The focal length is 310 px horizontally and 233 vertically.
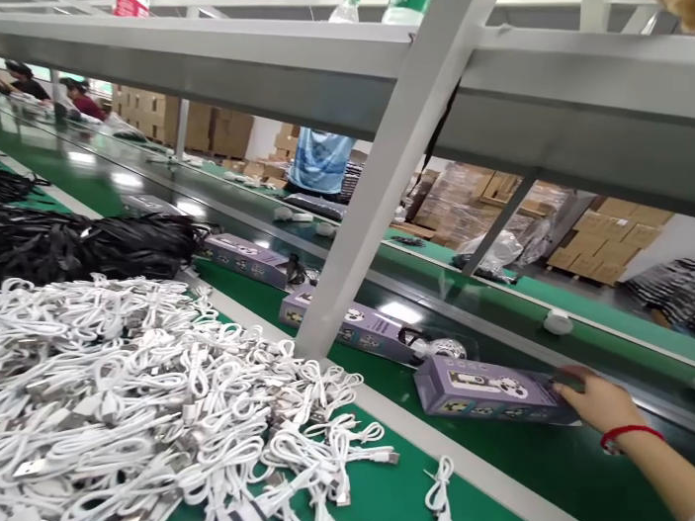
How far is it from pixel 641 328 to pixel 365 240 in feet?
4.036

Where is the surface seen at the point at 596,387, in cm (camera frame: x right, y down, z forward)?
(29.7, 20.2, 33.6)

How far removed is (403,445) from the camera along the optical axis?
1.055 ft

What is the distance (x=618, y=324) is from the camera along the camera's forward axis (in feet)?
3.135

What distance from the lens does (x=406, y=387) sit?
1.605 ft

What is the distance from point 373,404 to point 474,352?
20.7 centimetres

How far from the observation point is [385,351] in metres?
0.473

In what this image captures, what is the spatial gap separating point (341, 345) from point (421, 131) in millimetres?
407

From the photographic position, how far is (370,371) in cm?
50.2

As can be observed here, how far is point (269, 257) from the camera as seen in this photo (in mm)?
661

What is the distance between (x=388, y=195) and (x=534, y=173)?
2.761ft

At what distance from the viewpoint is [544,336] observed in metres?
0.780

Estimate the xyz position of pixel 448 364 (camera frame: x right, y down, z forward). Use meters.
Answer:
(0.139, 0.190, 0.408)

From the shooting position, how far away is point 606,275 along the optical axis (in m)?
4.588

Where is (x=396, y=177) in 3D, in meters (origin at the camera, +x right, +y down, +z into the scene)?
(0.048, -0.105, 0.302)

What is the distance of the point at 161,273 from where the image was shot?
55.6cm

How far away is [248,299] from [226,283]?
6.7 centimetres

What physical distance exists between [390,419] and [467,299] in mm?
847
